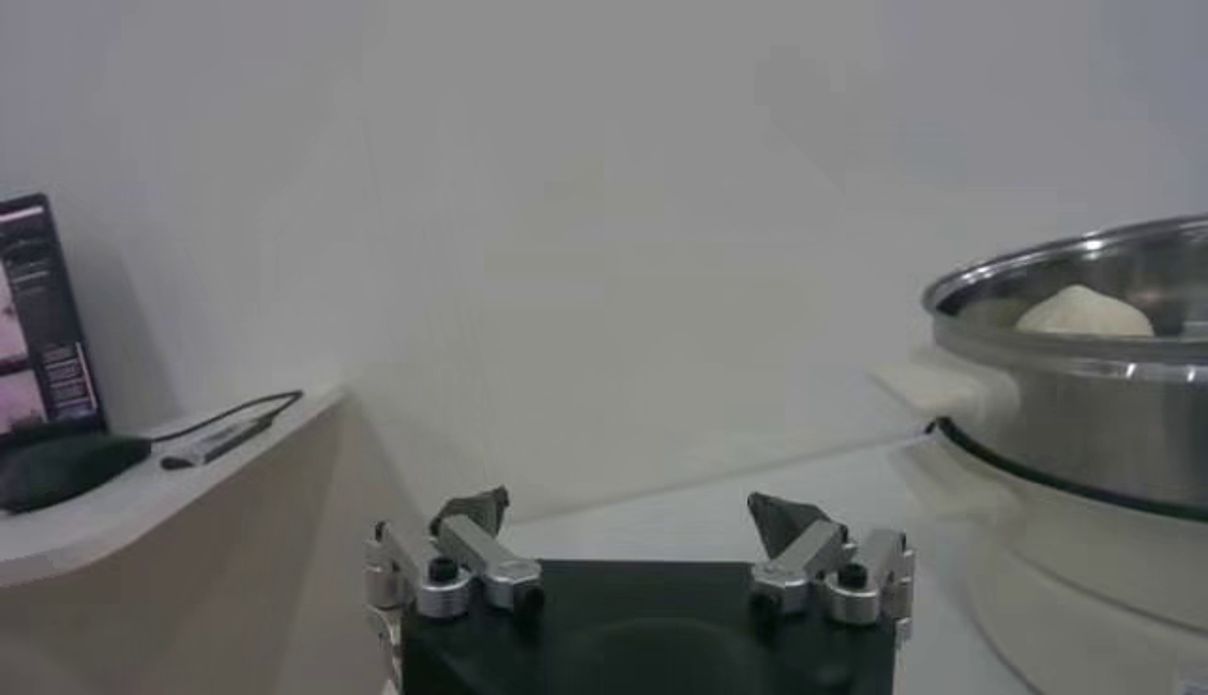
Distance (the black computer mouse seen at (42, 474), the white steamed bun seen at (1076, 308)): 0.73 metres
